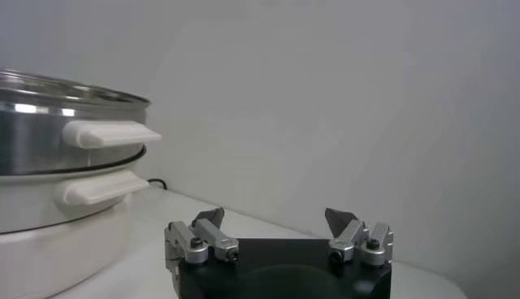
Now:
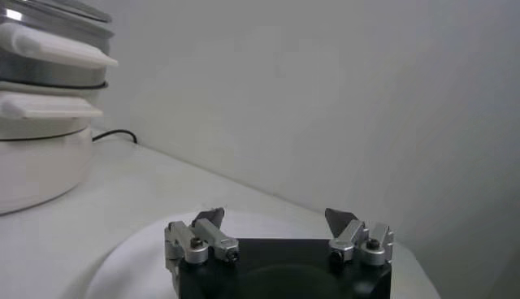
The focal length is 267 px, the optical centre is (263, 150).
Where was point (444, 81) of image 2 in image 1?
[469, 112]
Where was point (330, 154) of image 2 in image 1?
[359, 190]
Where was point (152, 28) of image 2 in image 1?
[175, 80]
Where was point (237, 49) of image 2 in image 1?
[259, 95]
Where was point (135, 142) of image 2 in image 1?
[165, 188]
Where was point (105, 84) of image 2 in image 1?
[143, 148]
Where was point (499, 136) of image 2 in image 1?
out of view
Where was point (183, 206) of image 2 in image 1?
hidden
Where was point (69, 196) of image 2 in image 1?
[116, 259]
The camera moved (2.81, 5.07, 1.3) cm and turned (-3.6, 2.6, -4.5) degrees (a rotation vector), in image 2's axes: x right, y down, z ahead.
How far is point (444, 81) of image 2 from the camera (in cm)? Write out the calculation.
In image 1: (469, 112)
Lens distortion: small
With the camera's turn undone = (469, 112) rotated by (3.6, -2.6, 4.5) degrees = (455, 112)
Shift in y = 112 - 81 = 31 px
Pixels from centre = 112 - 150 = -38 px
Depth = (focal length * move down - pixels from centre * move ahead) / shift = (267 * 5.07 - (-38) * 1.3) / 31 = (1353.69 - (-49.4)) / 31 = 1403.09 / 31 = 45.3 cm
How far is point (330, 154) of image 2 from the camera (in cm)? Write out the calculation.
In image 1: (359, 190)
Lens distortion: small
With the camera's turn undone = (359, 190) rotated by (3.6, -2.6, 4.5) degrees = (342, 179)
Shift in y = 179 - 154 = 25 px
Pixels from centre = 179 - 150 = 29 px
Depth = (focal length * move down - pixels from centre * move ahead) / shift = (267 * 5.07 - 29 * 1.3) / 25 = (1353.69 - 37.7) / 25 = 1315.99 / 25 = 52.6 cm
